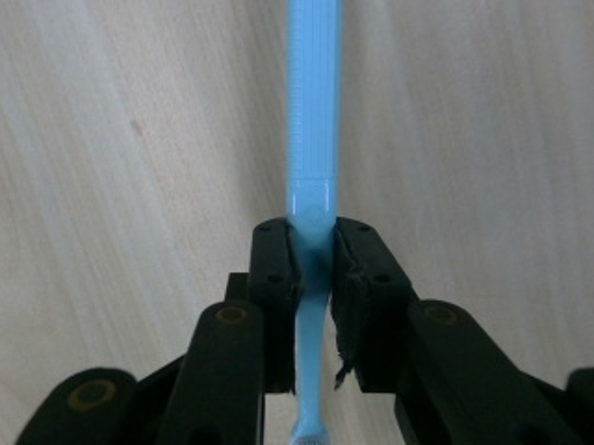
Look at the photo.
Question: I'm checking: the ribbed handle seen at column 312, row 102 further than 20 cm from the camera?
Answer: no

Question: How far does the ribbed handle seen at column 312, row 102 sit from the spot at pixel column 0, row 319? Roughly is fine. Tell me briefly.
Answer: About 13 cm apart.

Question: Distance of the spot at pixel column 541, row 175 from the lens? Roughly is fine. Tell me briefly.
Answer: That's 13 cm.

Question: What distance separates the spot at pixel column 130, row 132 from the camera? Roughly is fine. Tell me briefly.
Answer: Looks like 12 cm.

